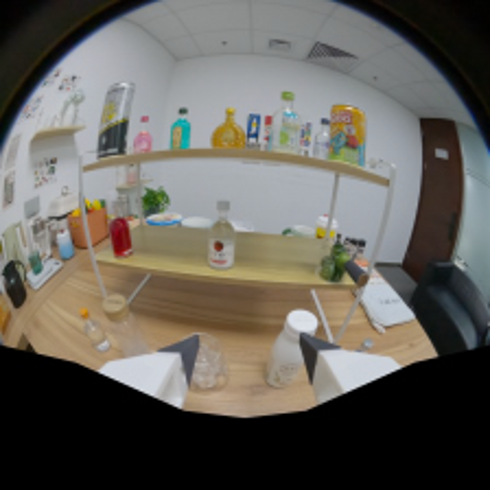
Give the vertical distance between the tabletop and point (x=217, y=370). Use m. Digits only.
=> 0.054
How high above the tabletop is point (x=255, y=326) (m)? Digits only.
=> 0.000
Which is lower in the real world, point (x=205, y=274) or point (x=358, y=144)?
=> point (x=205, y=274)
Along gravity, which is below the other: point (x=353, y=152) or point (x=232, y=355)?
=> point (x=232, y=355)
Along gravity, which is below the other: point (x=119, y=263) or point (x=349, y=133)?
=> point (x=119, y=263)
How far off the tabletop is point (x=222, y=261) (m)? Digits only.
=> 0.176
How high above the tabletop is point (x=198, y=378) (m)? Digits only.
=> 0.042
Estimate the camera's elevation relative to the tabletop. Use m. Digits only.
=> 0.309
